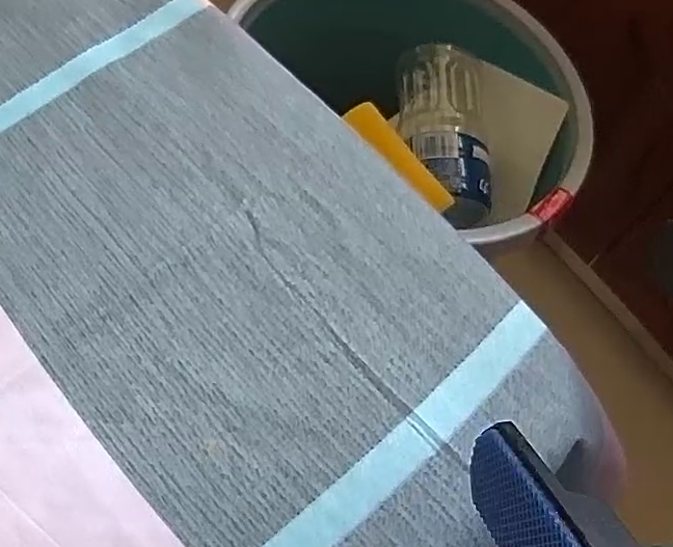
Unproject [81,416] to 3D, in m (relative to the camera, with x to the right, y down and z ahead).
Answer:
(-0.082, 0.048, 0.195)

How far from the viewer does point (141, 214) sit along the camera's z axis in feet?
0.759

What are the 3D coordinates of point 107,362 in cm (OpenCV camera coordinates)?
(-7.6, 3.1, 20.4)

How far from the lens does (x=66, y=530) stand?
177 millimetres

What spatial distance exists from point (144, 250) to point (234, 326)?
44mm

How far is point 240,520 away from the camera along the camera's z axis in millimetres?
189

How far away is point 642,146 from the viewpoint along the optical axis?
23.26 inches

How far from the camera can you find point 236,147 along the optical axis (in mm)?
249

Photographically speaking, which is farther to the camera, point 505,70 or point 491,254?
point 505,70

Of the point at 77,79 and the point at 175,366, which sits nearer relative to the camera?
the point at 175,366

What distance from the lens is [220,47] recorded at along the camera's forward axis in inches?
10.81

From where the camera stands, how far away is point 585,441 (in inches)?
8.75

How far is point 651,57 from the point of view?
0.522m

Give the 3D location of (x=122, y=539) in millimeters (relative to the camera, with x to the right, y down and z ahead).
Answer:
(-64, 84, 180)

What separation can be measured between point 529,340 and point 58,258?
177 millimetres

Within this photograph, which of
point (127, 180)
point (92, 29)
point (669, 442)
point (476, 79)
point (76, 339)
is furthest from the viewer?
point (669, 442)

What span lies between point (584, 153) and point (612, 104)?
0.291 meters

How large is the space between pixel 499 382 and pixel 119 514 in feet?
0.447

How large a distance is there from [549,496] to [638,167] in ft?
1.998

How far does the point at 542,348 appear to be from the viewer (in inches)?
9.12

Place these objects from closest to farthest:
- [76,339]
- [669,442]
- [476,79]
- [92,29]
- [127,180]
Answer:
[76,339]
[127,180]
[92,29]
[476,79]
[669,442]

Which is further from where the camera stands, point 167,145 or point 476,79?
point 476,79

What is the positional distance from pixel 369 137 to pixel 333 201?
0.089m
